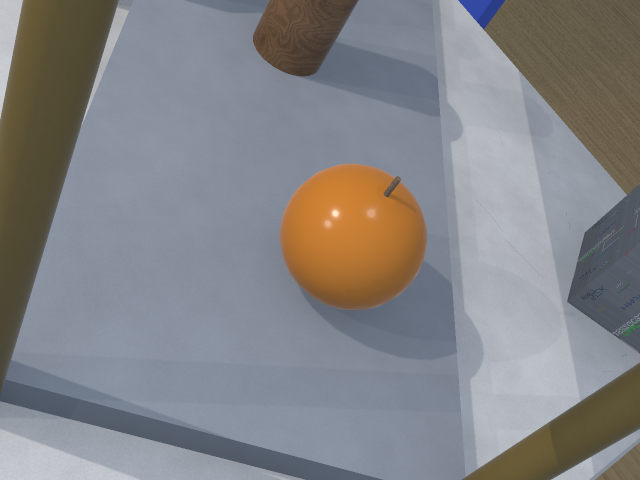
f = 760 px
* **distance camera to pixel (586, 391):** 0.404 m
* **distance camera to pixel (530, 4):** 3.037 m
* **distance camera to pixel (261, 243):** 0.344 m
